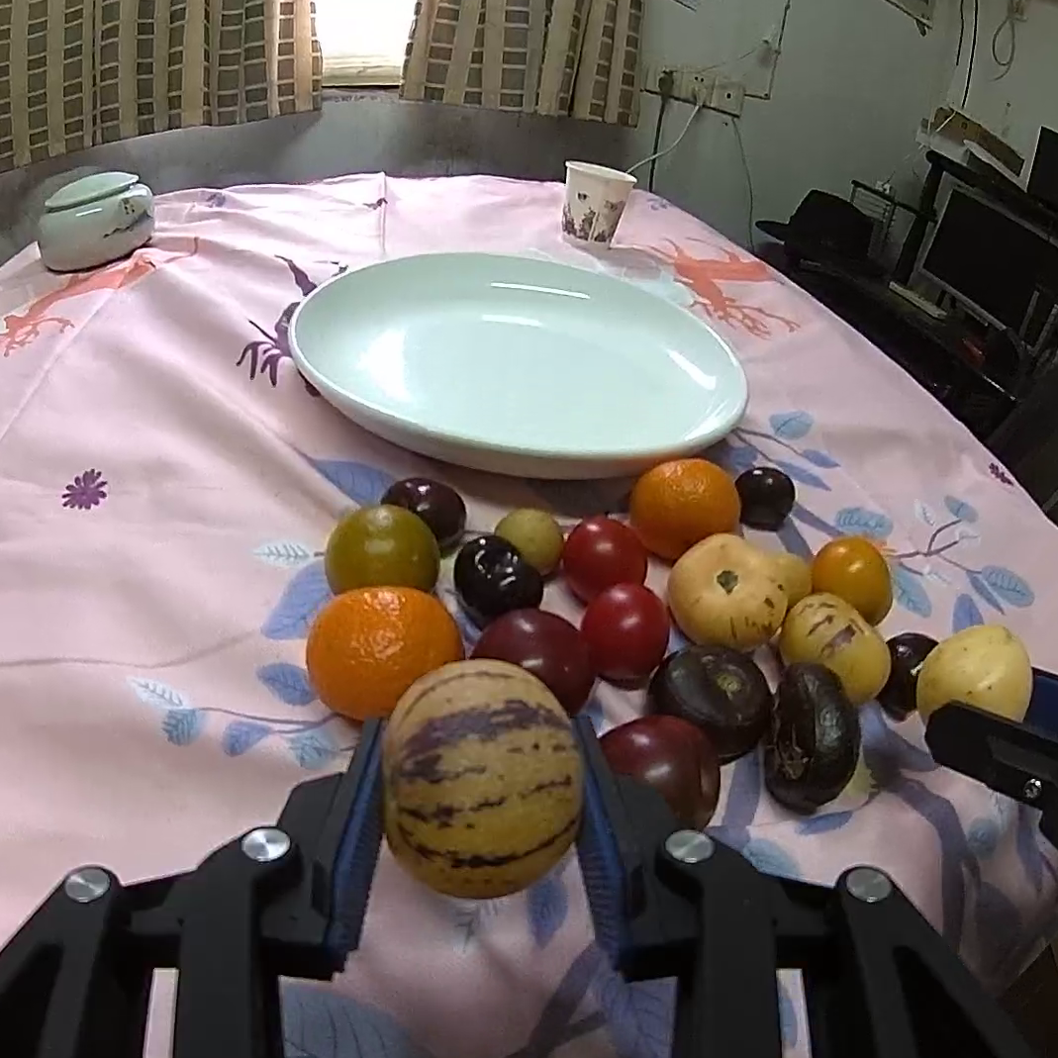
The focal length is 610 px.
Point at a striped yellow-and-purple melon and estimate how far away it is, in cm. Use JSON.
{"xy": [484, 778], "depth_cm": 8.7}
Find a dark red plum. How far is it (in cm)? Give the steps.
Pixel: (533, 647)
Edges: (492, 623), (594, 682)
Size in pixels = sqrt((594 - 492)^2 + (682 - 623)^2) = 118 px
Physical size: about 3.4 cm
Depth = focal length * physical size / size in pixels = 610 * 3.4 / 118 = 17.6 cm
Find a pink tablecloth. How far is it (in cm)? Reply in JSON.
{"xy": [10, 581], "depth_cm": 20.5}
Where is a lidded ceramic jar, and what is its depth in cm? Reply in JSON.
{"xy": [94, 218], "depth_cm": 44.1}
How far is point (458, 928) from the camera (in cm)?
13.4
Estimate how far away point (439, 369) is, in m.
0.326
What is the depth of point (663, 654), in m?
0.196
